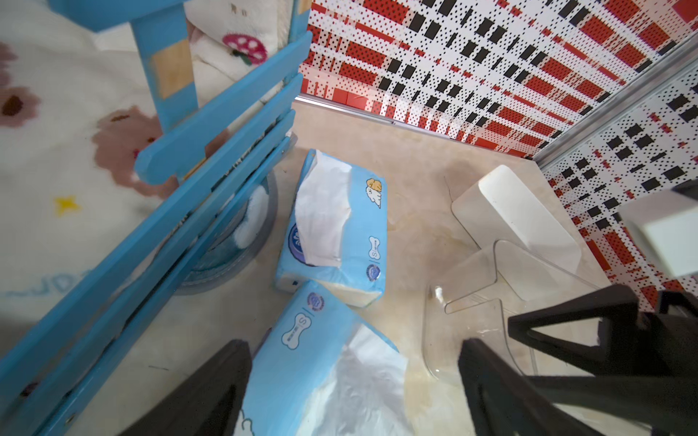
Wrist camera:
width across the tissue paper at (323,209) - 5.4 centimeters
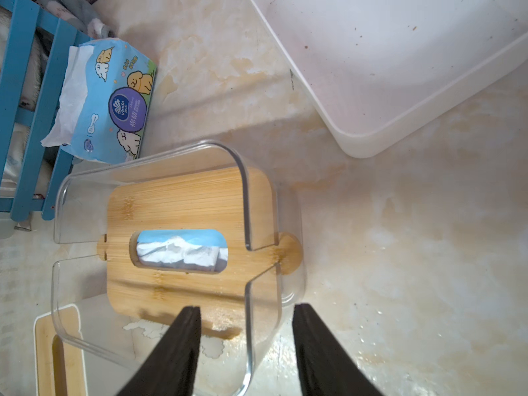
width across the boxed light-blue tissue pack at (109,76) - 11.7 centimeters
